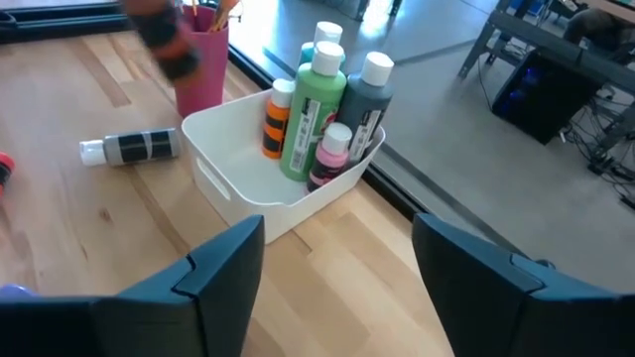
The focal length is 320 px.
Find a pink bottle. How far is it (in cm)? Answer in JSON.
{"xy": [331, 153], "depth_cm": 32.8}
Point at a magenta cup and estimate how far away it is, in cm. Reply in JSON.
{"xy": [199, 95], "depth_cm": 41.1}
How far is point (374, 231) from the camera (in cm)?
37.6
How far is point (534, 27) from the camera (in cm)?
217.8
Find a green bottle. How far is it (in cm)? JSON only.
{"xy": [320, 78], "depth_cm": 30.8}
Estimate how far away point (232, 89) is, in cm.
50.9
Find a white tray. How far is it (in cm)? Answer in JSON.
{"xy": [216, 138], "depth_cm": 36.7}
